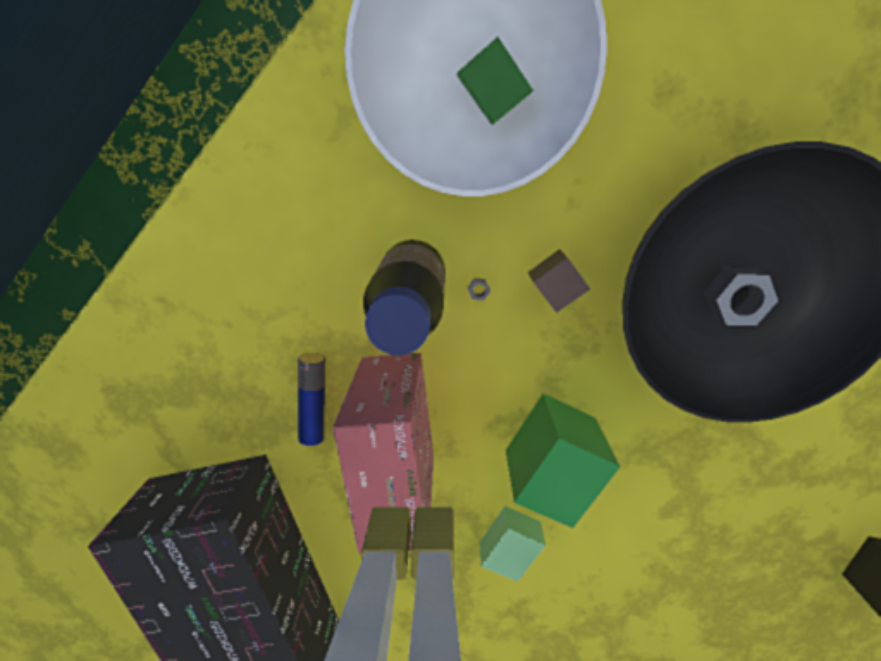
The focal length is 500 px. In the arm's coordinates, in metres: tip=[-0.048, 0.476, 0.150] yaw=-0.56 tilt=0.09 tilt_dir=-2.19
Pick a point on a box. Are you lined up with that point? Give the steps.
Box: at (386, 439)
Where the gripper would land: (434, 319)
Gap right in the picture ≈ -0.026 m
Gap up in the picture ≈ -0.064 m
Picture right, in the arm's axes = (cos(yaw), sin(yaw)) = (cos(-0.56), sin(-0.56)) = (0.847, -0.531)
Picture up, in the arm's axes = (-sin(yaw), cos(yaw)) = (0.531, 0.847)
Move = gap right · picture right + gap up · picture up = -0.026 · (0.847, -0.531) + (-0.064) · (0.531, 0.847) = (-0.056, -0.040) m
Goal = tip + move = (-0.048, 0.476) + (-0.056, -0.040) = (-0.104, 0.436) m
Distance to move = √((-0.056)² + (-0.040)²) = 0.069 m
Lined up (within 0.02 m)? 0.069 ≥ 0.02, so no
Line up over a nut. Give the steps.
Nut: at (482, 295)
Where the gripper would land: (434, 319)
Gap right in the picture ≈ 0.029 m
Gap up in the picture ≈ -0.010 m (measured parallel to the ground, though from here the point appears above the landing spot)
Picture right, in the arm's axes = (cos(yaw), sin(yaw)) = (cos(-0.56), sin(-0.56)) = (0.847, -0.531)
Picture up, in the arm's axes = (-sin(yaw), cos(yaw)) = (0.531, 0.847)
Move = gap right · picture right + gap up · picture up = 0.029 · (0.847, -0.531) + (-0.010) · (0.531, 0.847) = (0.019, -0.024) m
Goal = tip + move = (-0.048, 0.476) + (0.019, -0.024) = (-0.029, 0.452) m
Distance to move = √(0.019² + (-0.024)²) = 0.031 m
Lined up before the move (within 0.02 m)? 0.031 ≥ 0.02, so no
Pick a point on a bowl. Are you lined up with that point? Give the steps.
Bowl: at (439, 109)
Where the gripper would land: (434, 319)
Gap right in the picture ≈ 0.004 m
Gap up in the picture ≈ 0.101 m
Picture right, in the arm's axes = (cos(yaw), sin(yaw)) = (cos(-0.56), sin(-0.56)) = (0.847, -0.531)
Picture up, in the arm's axes = (-sin(yaw), cos(yaw)) = (0.531, 0.847)
Move = gap right · picture right + gap up · picture up = 0.004 · (0.847, -0.531) + 0.101 · (0.531, 0.847) = (0.057, 0.083) m
Goal = tip + move = (-0.048, 0.476) + (0.057, 0.083) = (0.009, 0.559) m
Distance to move = √(0.057² + 0.083²) = 0.101 m
Lined up (within 0.02 m)? 0.101 ≥ 0.02, so no
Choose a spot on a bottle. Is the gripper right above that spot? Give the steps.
Bottle: at (405, 298)
Where the gripper would land: (434, 319)
Gap right in the picture ≈ -0.012 m
Gap up in the picture ≈ 0.017 m
Picture right, in the arm's axes = (cos(yaw), sin(yaw)) = (cos(-0.56), sin(-0.56)) = (0.847, -0.531)
Picture up, in the arm's axes = (-sin(yaw), cos(yaw)) = (0.531, 0.847)
Move = gap right · picture right + gap up · picture up = -0.012 · (0.847, -0.531) + 0.017 · (0.531, 0.847) = (-0.001, 0.021) m
Goal = tip + move = (-0.048, 0.476) + (-0.001, 0.021) = (-0.049, 0.497) m
Distance to move = √((-0.001)² + 0.021²) = 0.021 m
Lined up (within 0.02 m)? 0.021 ≥ 0.02, so no
